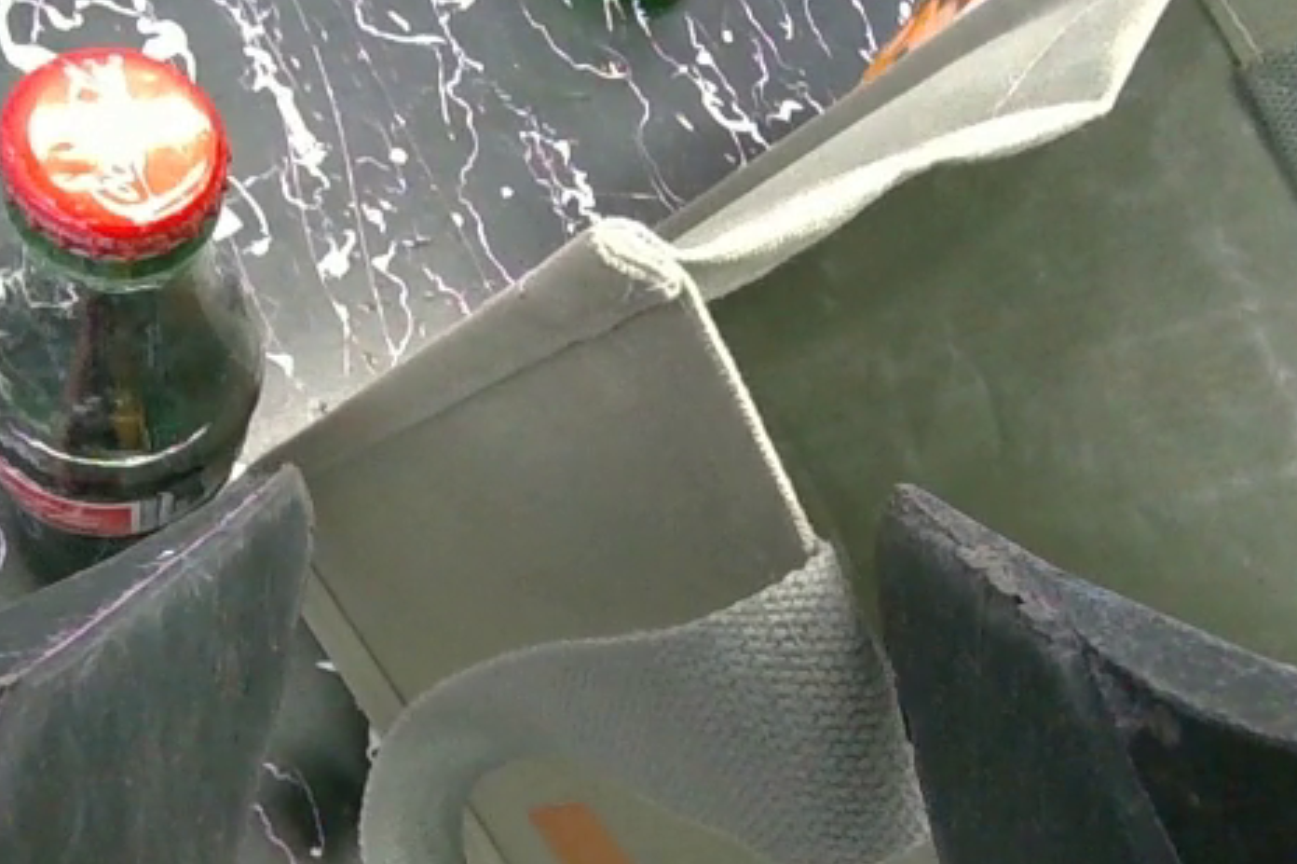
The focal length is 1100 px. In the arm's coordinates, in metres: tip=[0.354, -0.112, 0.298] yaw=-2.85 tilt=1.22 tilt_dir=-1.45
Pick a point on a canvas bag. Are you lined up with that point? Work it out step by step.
Canvas bag: pixel (591, 529)
Where the gripper would land, going straight down: (275, 634)
Error right in the picture ≈ 0.017 m
Error up in the picture ≈ 0.003 m
Picture right, in the arm's axes = (cos(yaw), sin(yaw)) = (cos(-2.85), sin(-2.85)) = (-0.958, -0.287)
Picture up, in the arm's axes = (-sin(yaw), cos(yaw)) = (0.287, -0.958)
Move = error right · picture right + error up · picture up = 0.017 · (-0.958, -0.287) + 0.003 · (0.287, -0.958) = (-0.015, -0.008) m
Goal = tip + move = (0.354, -0.112) + (-0.015, -0.008) = (0.339, -0.120) m
Distance to move = √((-0.015)² + (-0.008)²) = 0.017 m
Lined up (within 0.02 m)? 0.017 < 0.02, so yes
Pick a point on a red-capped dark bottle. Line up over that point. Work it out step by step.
Red-capped dark bottle: pixel (110, 342)
Where the gripper would land, going straight down: (275, 634)
Error right in the picture ≈ -0.063 m
Error up in the picture ≈ 0.031 m
Picture right, in the arm's axes = (cos(yaw), sin(yaw)) = (cos(-2.85), sin(-2.85)) = (-0.958, -0.287)
Picture up, in the arm's axes = (-sin(yaw), cos(yaw)) = (0.287, -0.958)
Move = error right · picture right + error up · picture up = -0.063 · (-0.958, -0.287) + 0.031 · (0.287, -0.958) = (0.069, -0.012) m
Goal = tip + move = (0.354, -0.112) + (0.069, -0.012) = (0.423, -0.124) m
Distance to move = √(0.069² + (-0.012)²) = 0.070 m
Already lined up (within 0.02 m)? 0.070 ≥ 0.02, so no
